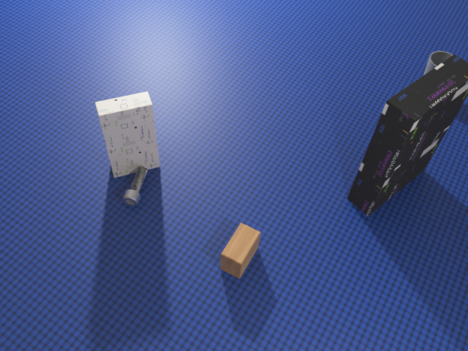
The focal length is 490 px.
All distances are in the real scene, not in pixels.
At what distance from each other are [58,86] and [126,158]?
32.5 centimetres

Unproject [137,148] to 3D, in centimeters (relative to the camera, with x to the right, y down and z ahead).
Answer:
(-18.7, -5.3, 94.3)

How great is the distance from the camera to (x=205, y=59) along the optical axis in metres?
1.223

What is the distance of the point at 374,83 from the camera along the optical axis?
119.6 centimetres

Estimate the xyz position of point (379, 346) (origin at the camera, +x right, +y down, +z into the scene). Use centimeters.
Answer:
(24.0, 28.4, 80.5)

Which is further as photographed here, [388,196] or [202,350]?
[388,196]

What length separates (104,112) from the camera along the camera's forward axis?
85.1cm

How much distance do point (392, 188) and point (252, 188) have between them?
0.273m

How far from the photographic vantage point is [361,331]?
81.9 centimetres

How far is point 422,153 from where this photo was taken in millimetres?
922

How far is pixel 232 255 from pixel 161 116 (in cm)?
41.3

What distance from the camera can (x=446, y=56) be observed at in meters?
1.129

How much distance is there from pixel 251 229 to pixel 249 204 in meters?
0.109

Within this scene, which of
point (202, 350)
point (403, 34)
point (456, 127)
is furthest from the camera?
point (403, 34)

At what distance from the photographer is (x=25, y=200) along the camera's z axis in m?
0.946

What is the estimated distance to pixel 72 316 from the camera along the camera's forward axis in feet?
2.667

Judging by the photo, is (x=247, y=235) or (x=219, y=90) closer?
(x=247, y=235)
